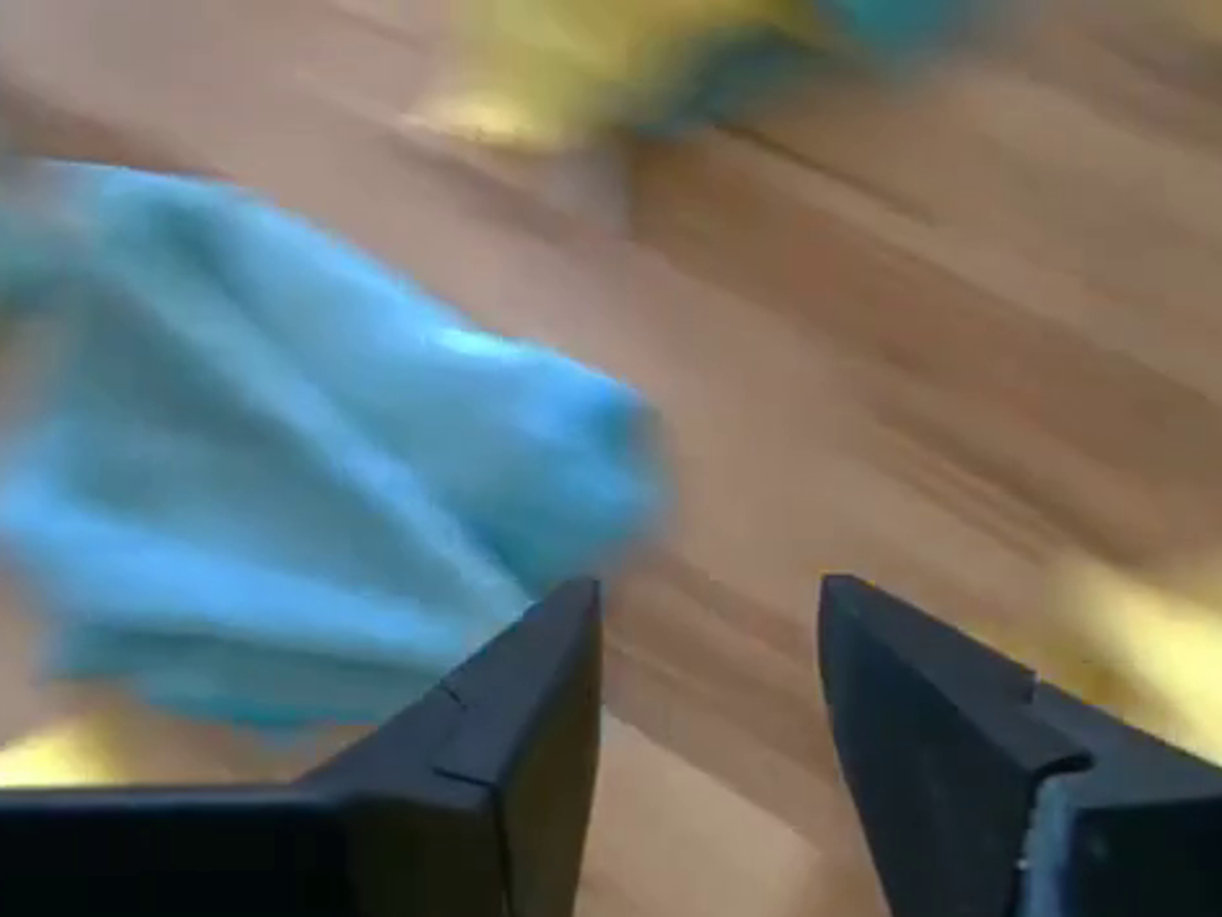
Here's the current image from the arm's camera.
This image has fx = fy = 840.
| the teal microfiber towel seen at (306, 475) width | 18.7 centimetres |
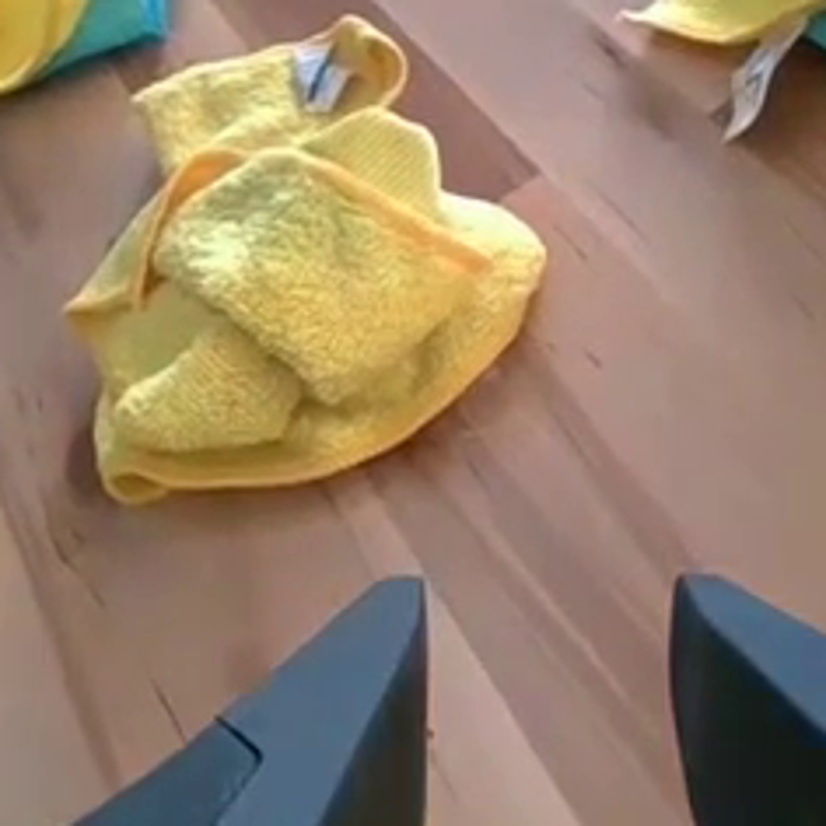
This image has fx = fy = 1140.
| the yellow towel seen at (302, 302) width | 12.5 centimetres |
